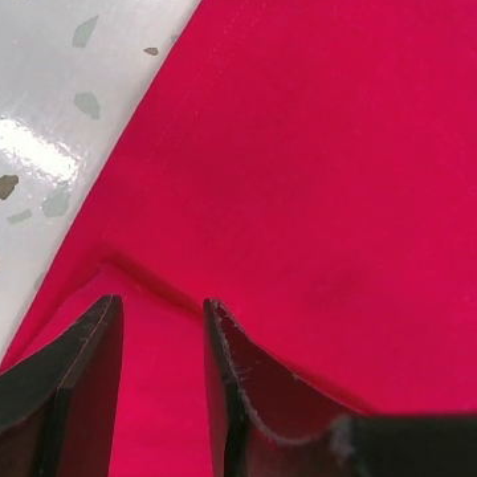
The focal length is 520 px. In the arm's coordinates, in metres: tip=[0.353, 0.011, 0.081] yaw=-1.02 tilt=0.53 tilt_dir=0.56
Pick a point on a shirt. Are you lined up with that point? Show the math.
Shirt: at (394, 138)
Going straight down, the gripper lands at: (168, 229)
Error right in the picture ≈ 0.089 m
Error up in the picture ≈ 0.038 m
Picture right, in the arm's axes = (cos(yaw), sin(yaw)) = (cos(-1.02), sin(-1.02)) = (0.523, -0.852)
Picture up, in the arm's axes = (-sin(yaw), cos(yaw)) = (0.852, 0.523)
Move = error right × picture right + error up × picture up = 0.089 × (0.523, -0.852) + 0.038 × (0.852, 0.523) = (0.079, -0.056) m
Target = tip + move = (0.353, 0.011) + (0.079, -0.056) = (0.432, -0.045) m
Length of the move = √(0.079² + (-0.056)²) = 0.097 m
Lined up (within 0.02 m)? 0.097 ≥ 0.02, so no
